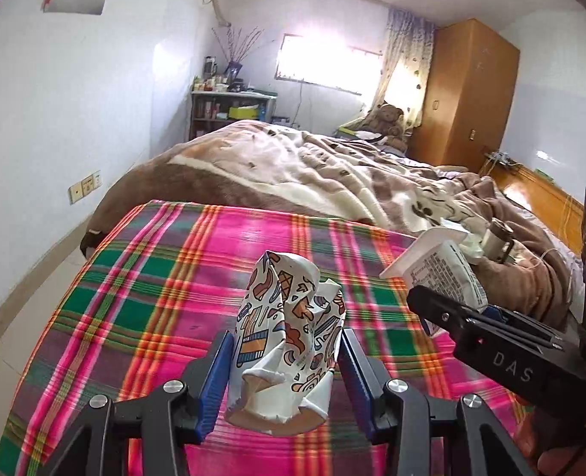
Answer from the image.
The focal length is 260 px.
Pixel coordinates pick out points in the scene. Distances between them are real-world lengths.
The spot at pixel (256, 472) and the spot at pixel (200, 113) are 247 cm apart.
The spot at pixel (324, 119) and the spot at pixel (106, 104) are 198 cm apart.
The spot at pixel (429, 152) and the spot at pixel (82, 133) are 247 cm apart.
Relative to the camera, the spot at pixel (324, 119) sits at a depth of 243 cm.
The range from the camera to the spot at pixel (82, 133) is 87 cm.
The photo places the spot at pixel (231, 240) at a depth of 34 cm.
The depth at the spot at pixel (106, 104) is 97 cm.
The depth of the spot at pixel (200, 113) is 208 cm.
